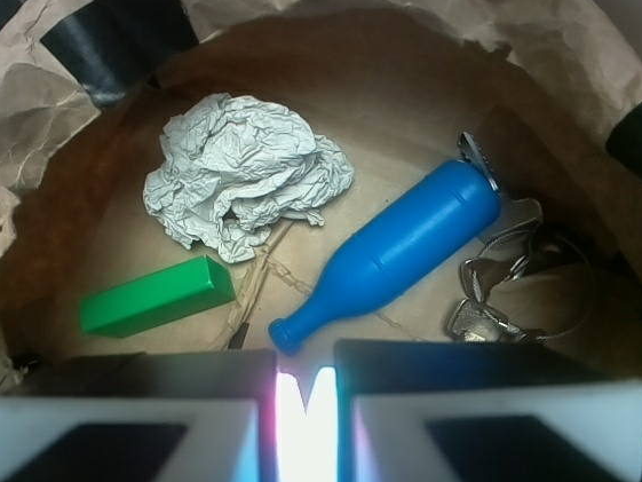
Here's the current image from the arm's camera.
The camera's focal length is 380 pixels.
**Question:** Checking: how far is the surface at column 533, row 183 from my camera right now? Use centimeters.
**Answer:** 16.8 centimeters

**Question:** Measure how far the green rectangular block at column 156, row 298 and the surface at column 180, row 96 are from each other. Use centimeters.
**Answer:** 9.9 centimeters

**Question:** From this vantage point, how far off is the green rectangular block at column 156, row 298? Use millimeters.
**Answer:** 153 millimeters

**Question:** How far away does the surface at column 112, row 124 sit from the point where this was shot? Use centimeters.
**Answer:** 17.3 centimeters

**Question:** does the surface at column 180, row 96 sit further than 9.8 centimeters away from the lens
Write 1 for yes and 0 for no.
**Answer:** 1

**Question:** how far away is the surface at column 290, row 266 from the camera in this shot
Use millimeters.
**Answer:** 185 millimeters

